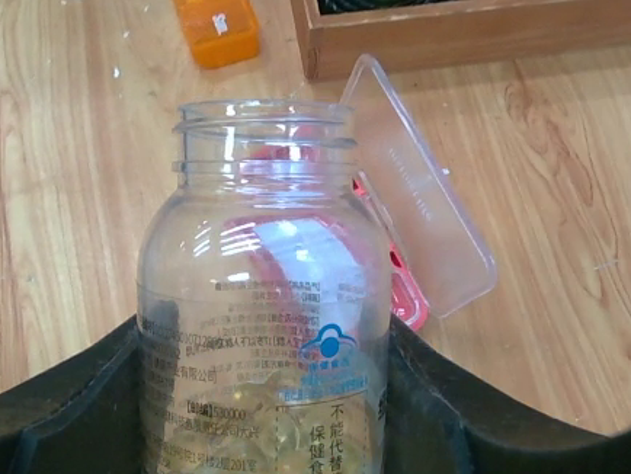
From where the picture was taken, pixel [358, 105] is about 0.268 m away.
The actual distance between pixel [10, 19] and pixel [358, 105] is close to 0.221 m.
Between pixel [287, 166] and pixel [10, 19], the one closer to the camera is pixel [287, 166].
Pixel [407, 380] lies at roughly 0.097 m from the camera.
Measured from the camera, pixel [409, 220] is 0.263 m away.
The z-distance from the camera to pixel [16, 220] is 0.291 m.
